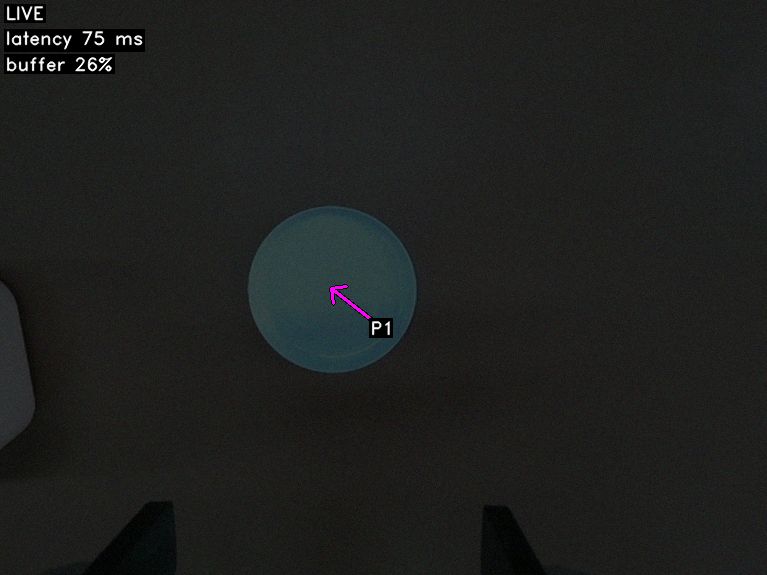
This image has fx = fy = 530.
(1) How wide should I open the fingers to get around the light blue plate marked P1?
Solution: ~18.4 cm
